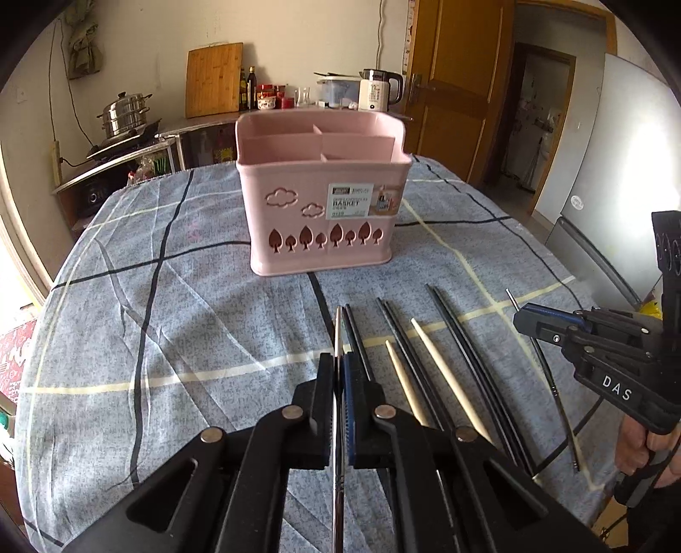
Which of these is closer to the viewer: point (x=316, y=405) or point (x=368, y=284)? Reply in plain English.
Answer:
Of point (x=316, y=405) and point (x=368, y=284), the shallower in depth is point (x=316, y=405).
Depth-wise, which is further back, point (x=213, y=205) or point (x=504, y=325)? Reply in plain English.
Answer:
Of the pair point (x=213, y=205) and point (x=504, y=325), the one farther out is point (x=213, y=205).
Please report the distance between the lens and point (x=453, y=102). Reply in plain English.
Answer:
The camera's distance to point (x=453, y=102) comes out to 44.6in.
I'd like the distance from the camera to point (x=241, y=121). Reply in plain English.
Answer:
The distance from the camera to point (x=241, y=121) is 7.3in.
